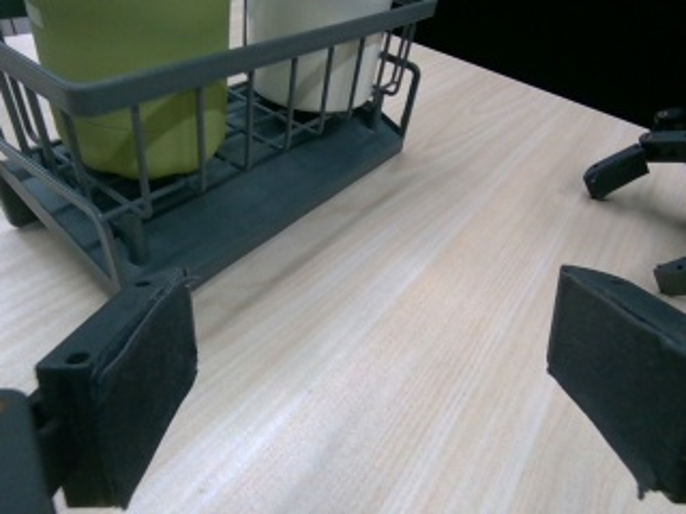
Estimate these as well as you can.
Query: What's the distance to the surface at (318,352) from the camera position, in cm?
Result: The z-distance from the camera to the surface at (318,352) is 20.1 centimeters.
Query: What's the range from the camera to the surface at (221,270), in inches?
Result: The camera sees the surface at (221,270) at a depth of 8.9 inches.
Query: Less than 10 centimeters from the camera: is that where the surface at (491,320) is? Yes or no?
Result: no
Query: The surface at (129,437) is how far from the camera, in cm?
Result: The estimated depth of the surface at (129,437) from the camera is 7.2 centimeters.
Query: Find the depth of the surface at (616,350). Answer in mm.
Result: The distance from the camera to the surface at (616,350) is 77 millimeters.
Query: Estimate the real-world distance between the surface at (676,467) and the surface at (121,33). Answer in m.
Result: The real-world distance between the surface at (676,467) and the surface at (121,33) is approximately 0.177 meters.
